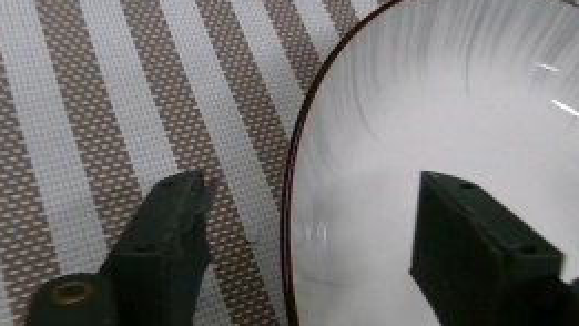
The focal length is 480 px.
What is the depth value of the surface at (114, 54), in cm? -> ~13.4cm
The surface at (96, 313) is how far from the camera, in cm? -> ~5.6cm
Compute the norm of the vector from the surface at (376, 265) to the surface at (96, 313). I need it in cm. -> ~8.0cm
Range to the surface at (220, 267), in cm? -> ~12.1cm
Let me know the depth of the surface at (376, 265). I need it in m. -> ~0.122m
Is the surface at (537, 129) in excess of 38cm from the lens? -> no
